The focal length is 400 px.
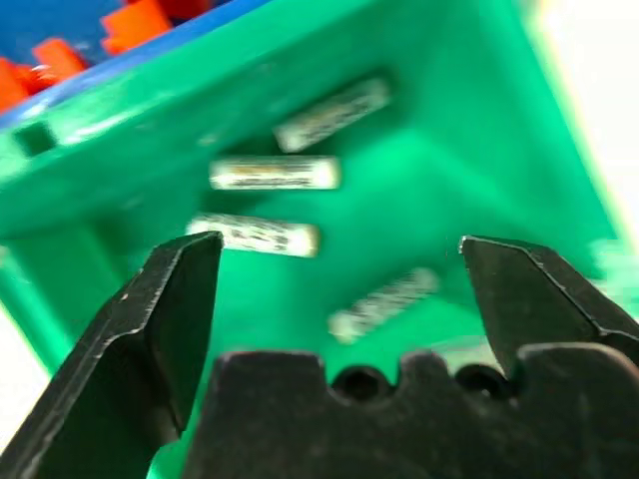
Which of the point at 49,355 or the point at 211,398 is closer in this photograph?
the point at 211,398

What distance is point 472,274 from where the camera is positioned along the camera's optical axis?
9.8 cm

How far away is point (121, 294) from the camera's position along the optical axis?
66 millimetres

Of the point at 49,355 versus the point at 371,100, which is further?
the point at 371,100

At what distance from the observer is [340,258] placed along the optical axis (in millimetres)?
175

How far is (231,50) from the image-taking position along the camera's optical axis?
0.311 ft

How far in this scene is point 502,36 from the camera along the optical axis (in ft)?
0.34

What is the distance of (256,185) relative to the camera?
0.525ft

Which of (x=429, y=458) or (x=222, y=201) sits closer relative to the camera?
(x=429, y=458)

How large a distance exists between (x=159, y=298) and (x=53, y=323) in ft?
0.25

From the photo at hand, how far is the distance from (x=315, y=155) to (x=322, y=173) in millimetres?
12

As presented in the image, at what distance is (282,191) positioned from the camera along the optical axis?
17.0 cm

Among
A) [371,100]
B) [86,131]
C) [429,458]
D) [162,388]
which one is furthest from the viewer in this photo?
[371,100]

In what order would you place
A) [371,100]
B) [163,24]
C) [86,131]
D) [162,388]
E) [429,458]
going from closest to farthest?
[429,458]
[162,388]
[86,131]
[163,24]
[371,100]

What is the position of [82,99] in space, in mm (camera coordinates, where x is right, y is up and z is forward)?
(-54, 33, 92)

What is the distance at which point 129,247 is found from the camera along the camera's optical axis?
166mm

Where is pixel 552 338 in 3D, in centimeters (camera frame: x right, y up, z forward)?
(4.2, -1.8, 6.8)

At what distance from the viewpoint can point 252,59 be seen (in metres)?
0.10

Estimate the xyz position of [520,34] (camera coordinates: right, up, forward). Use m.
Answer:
(0.053, 0.053, 0.100)

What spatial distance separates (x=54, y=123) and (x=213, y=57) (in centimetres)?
4.1

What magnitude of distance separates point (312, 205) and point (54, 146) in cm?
10.0

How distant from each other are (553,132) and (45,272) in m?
0.16

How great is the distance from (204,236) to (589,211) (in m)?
0.10
